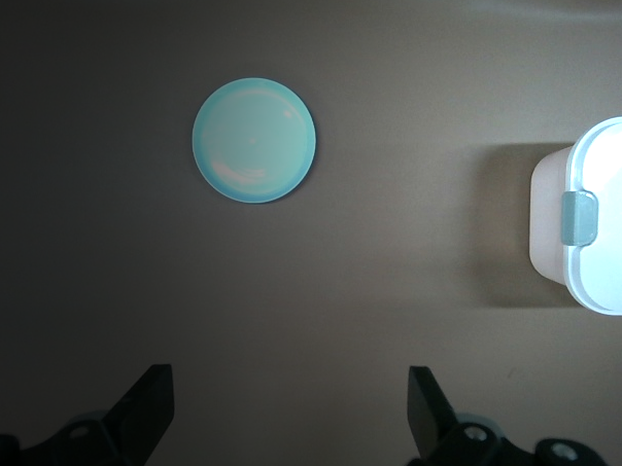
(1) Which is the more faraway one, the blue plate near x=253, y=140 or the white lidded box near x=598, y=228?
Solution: the blue plate
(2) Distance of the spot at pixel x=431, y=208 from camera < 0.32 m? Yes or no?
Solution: no
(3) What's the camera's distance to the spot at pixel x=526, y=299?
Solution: roughly 0.627 m
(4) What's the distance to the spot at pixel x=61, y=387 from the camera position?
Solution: roughly 0.642 m
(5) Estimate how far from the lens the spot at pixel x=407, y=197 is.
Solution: roughly 0.620 m
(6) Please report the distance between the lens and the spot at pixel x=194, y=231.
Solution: roughly 0.626 m
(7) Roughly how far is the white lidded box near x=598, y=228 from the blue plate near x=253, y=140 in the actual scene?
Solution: roughly 0.472 m
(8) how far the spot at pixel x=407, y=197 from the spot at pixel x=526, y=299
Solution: roughly 0.252 m
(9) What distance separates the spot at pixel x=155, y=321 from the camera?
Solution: roughly 0.635 m
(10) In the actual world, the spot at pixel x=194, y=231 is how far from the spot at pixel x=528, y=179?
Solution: roughly 0.526 m
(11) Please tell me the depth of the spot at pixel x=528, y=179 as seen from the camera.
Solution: roughly 0.616 m
